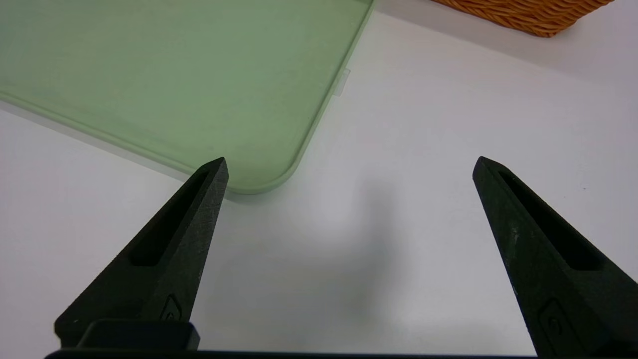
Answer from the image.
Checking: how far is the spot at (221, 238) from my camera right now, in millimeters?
Roughly 197mm.
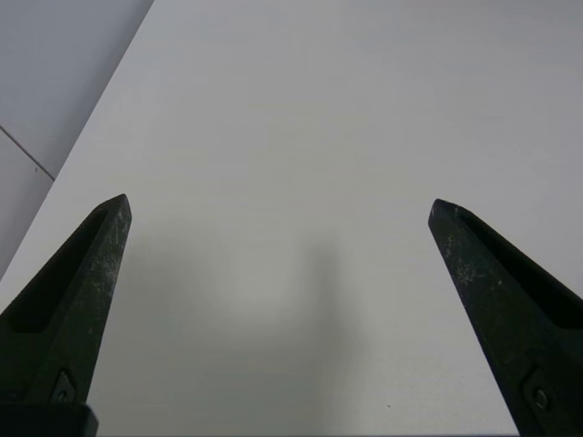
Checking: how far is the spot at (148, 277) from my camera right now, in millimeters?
Roughly 221mm.
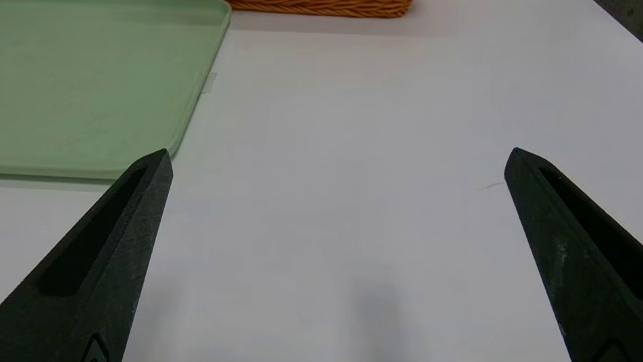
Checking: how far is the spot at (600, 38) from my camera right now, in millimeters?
Roughly 439mm.
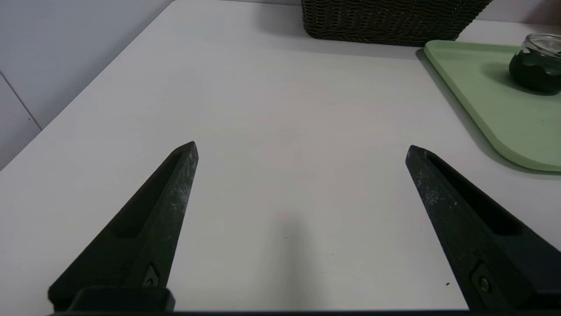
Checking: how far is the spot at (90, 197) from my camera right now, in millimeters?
Roughly 213mm.
